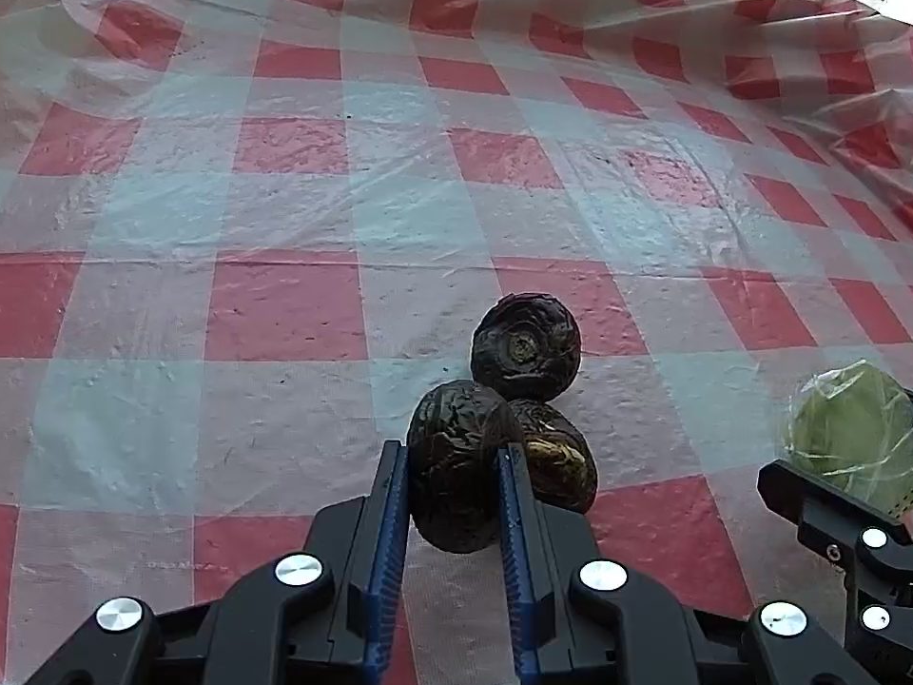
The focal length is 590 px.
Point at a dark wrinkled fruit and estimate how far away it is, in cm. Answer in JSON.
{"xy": [455, 496], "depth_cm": 11.6}
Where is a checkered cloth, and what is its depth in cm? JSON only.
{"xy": [264, 144], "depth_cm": 27.5}
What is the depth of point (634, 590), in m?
0.073
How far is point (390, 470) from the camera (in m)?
0.109
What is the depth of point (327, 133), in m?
0.293
